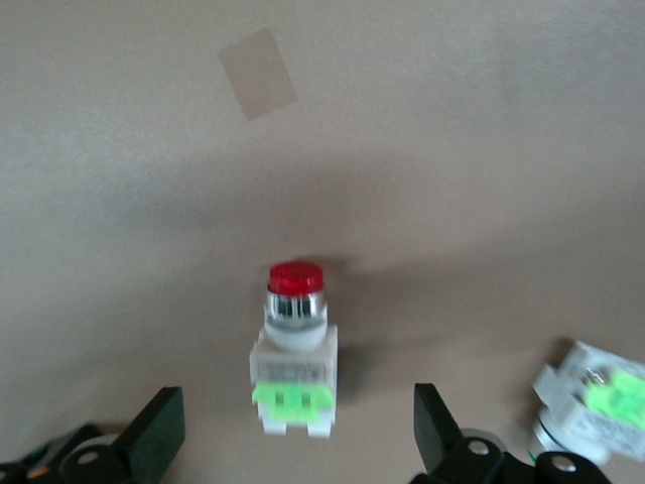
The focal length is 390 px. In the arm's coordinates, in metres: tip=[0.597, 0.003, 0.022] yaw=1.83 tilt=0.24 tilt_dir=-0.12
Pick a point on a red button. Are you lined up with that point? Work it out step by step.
Red button: at (294, 361)
Going straight down, the gripper lands at: (303, 383)
Gap right in the image ≈ -0.003 m
Gap up in the image ≈ 0.010 m
Image right, in the arm's axes = (cos(yaw), sin(yaw)) = (cos(1.83), sin(1.83)) = (-0.256, 0.967)
Image up, in the arm's axes = (-sin(yaw), cos(yaw)) = (-0.967, -0.256)
Move = gap right × image right + gap up × image up = -0.003 × (-0.256, 0.967) + 0.010 × (-0.967, -0.256) = (-0.009, -0.005) m
New position = tip + move = (0.597, 0.003) + (-0.009, -0.005) = (0.588, -0.002) m
Distance to move = √((-0.009)² + (-0.005)²) = 0.010 m
Lined up (within 0.02 m)? 0.010 < 0.02, so yes
